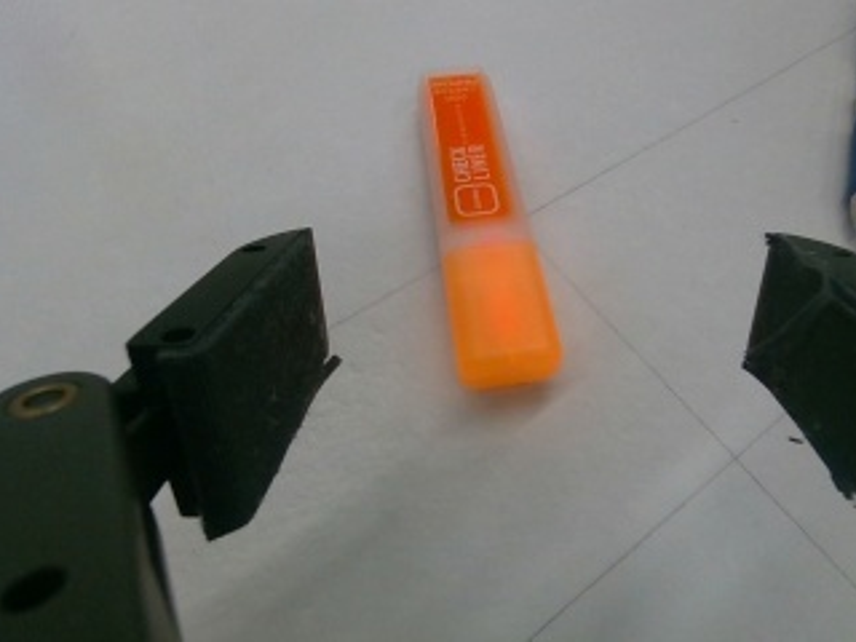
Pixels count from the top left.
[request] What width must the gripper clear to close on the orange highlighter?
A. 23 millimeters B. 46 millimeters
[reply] A
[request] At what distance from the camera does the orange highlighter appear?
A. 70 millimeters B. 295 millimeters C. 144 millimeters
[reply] C
